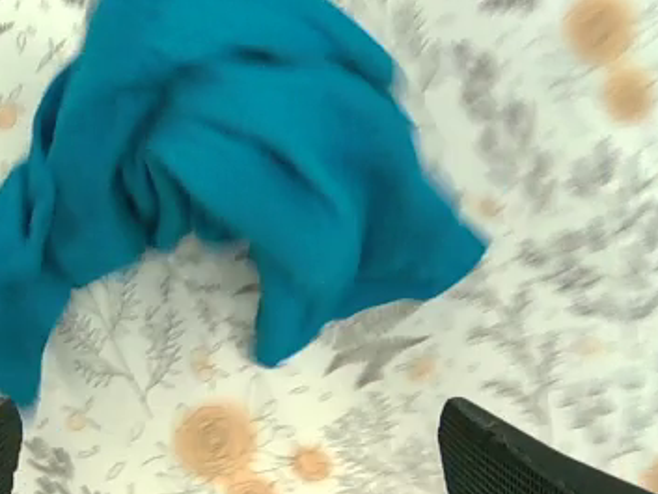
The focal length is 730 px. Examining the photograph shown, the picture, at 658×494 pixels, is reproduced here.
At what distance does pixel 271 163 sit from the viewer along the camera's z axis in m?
0.238

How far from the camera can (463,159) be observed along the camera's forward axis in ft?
1.396

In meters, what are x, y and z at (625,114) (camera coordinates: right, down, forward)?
(0.164, -0.072, 0.441)

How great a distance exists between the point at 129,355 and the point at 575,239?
0.257m

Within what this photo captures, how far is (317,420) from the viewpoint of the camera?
40.5 cm

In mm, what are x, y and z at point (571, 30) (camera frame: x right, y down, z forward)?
(133, -119, 439)

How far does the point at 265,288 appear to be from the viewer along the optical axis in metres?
0.388

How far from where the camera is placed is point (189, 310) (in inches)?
15.68

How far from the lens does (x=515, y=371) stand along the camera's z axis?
1.386ft

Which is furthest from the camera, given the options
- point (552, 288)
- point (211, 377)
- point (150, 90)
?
point (552, 288)

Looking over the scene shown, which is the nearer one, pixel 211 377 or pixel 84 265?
pixel 84 265

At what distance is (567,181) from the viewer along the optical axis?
433 millimetres

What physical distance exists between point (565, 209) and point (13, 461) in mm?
361

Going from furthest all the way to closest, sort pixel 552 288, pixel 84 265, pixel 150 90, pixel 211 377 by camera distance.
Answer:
1. pixel 552 288
2. pixel 211 377
3. pixel 84 265
4. pixel 150 90

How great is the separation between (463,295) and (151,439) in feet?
0.627

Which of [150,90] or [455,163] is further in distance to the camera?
[455,163]

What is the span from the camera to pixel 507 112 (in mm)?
431

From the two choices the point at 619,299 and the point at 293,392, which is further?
the point at 619,299

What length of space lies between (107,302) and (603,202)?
0.927ft

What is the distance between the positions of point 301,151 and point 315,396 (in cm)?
20.2

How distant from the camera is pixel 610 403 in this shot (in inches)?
16.90

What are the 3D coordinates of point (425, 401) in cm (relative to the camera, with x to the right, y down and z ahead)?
(5.4, 8.7, 41.4)

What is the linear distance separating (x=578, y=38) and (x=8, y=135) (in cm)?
32.1
